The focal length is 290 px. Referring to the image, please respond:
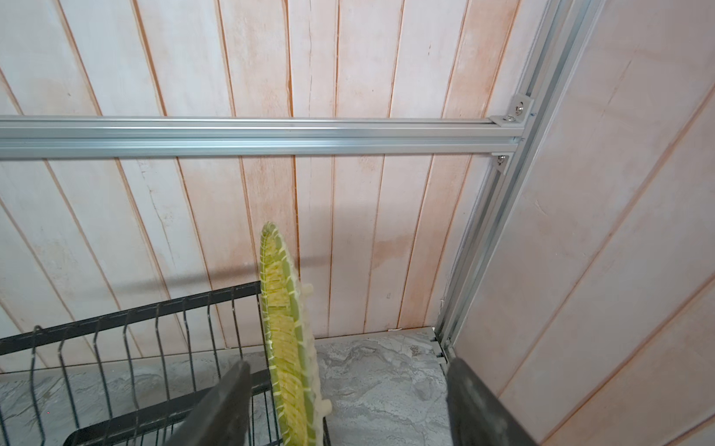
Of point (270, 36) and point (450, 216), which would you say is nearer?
point (270, 36)

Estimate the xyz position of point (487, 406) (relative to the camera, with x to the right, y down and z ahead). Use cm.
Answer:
(3.2, 4.2, 7.5)

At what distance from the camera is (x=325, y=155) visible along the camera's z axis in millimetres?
374

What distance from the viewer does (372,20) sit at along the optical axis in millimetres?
296

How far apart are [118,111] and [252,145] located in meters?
0.15

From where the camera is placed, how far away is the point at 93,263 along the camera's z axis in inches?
15.78

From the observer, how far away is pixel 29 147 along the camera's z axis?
0.879 ft

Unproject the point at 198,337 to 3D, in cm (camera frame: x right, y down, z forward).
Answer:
(-27.5, 18.5, 50.6)

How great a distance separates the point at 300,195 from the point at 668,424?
16.42 inches

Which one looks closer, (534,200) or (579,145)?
(579,145)

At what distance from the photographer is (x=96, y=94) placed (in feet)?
0.96

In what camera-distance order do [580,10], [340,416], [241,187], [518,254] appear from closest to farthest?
[580,10] → [241,187] → [518,254] → [340,416]

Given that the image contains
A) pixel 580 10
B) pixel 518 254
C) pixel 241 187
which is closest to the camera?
pixel 580 10

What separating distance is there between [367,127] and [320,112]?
0.214 ft

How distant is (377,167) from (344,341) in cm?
31.7

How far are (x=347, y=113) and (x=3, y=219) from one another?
0.44 m

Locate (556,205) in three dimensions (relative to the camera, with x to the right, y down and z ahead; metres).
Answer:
(0.235, -0.020, 0.354)

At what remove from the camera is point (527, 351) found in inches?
16.46

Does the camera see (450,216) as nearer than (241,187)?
No

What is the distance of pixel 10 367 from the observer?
0.47 meters

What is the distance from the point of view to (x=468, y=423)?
0.268ft

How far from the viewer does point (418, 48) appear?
31.7cm

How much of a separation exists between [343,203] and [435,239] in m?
0.17
